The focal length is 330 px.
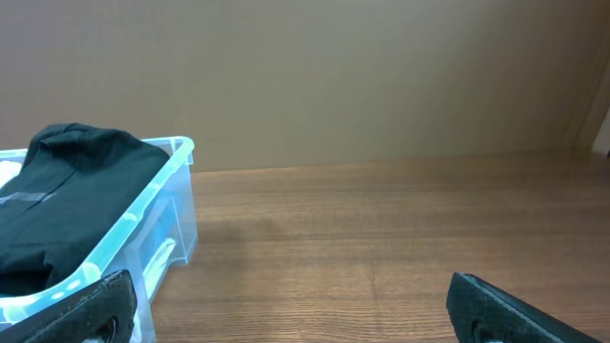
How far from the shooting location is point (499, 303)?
0.075 m

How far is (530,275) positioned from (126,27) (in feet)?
2.155

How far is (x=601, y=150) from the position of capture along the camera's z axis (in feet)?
2.003

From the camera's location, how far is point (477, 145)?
2.091 ft

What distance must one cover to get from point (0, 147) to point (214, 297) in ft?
1.925

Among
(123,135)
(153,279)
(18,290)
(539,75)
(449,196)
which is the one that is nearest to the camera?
(18,290)

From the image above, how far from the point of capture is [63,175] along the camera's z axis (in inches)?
13.64

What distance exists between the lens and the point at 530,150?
0.643 metres

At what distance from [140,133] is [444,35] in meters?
0.571

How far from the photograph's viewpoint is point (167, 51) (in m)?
0.540

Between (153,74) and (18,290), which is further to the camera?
(153,74)

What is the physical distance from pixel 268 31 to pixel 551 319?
54.3cm

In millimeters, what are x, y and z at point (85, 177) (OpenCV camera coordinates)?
(-234, 6, 341)

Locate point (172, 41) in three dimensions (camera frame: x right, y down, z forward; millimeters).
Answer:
(-221, -216, 533)

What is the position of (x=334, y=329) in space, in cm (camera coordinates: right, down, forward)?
(2.7, 14.7, 30.4)

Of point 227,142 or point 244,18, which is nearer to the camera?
point 244,18

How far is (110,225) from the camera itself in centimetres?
26.1

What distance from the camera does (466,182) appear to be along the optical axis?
54.2 cm

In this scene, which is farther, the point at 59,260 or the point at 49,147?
the point at 49,147

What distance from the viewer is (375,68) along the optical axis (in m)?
0.565

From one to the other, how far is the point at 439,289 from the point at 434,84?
37.7 centimetres

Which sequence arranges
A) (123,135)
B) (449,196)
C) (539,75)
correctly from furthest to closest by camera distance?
(539,75) > (449,196) > (123,135)

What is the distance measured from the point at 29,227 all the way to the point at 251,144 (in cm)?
39.6
